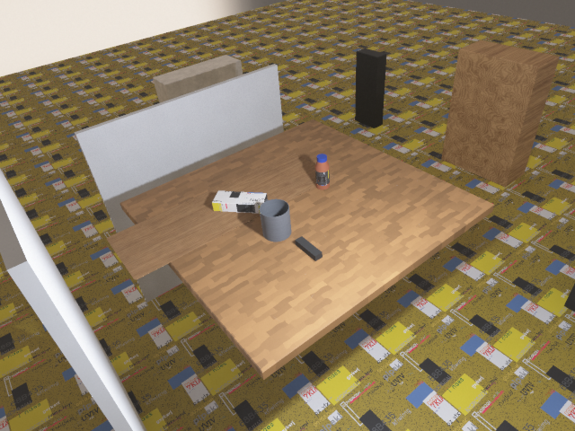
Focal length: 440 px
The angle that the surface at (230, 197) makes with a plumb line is 90 deg.
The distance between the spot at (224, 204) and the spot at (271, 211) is 6 in.
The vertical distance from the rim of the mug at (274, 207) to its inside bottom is 3 in.
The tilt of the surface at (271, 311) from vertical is 90 deg.
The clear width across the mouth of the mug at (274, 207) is 3 in.
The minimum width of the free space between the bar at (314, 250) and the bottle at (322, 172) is 9 in.
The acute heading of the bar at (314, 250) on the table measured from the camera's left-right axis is 53 deg.
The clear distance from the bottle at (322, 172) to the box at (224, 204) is 6 in.
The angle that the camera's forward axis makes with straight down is 52 deg.
